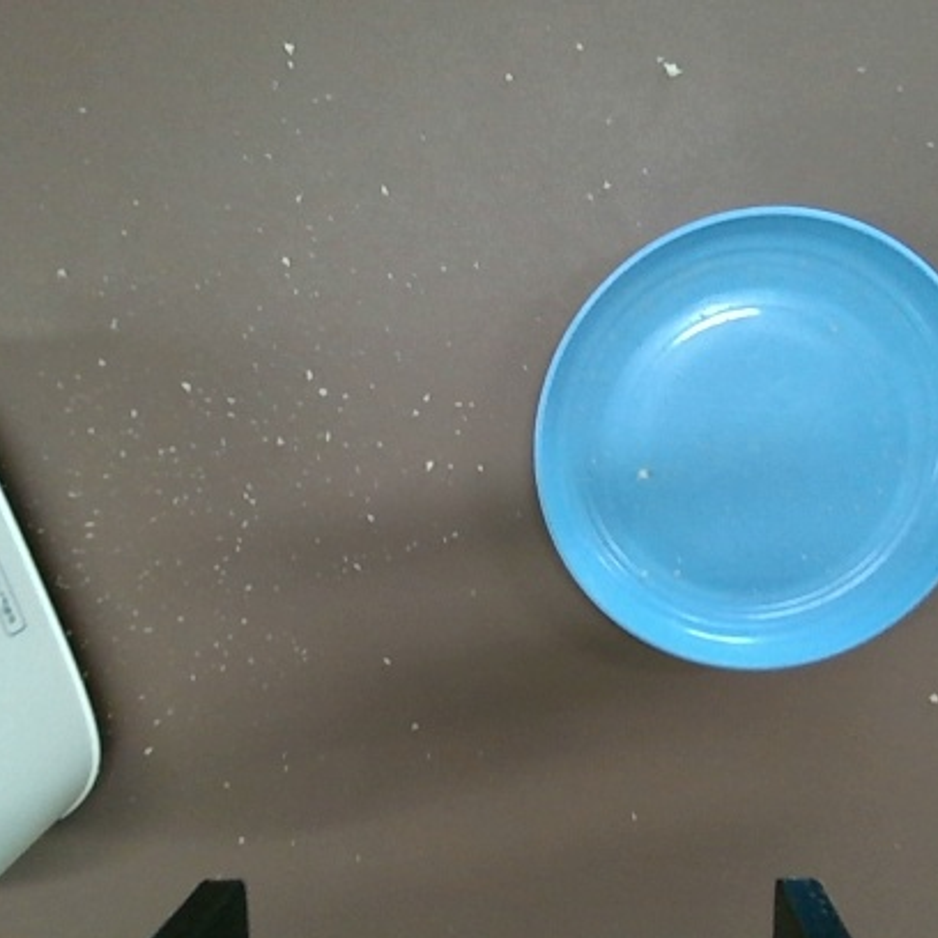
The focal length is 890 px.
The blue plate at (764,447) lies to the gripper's right.
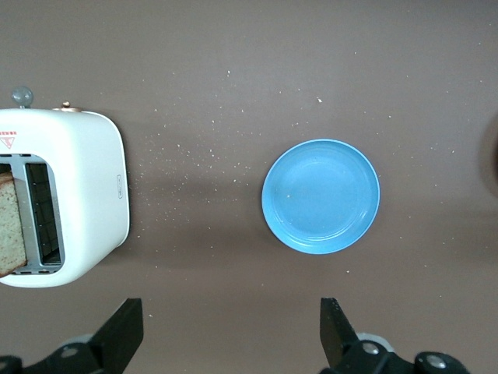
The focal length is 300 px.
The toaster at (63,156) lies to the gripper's left.
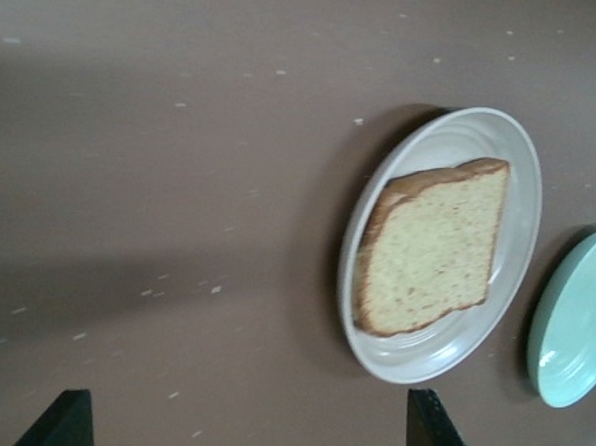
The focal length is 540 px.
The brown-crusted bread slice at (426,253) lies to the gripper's right.
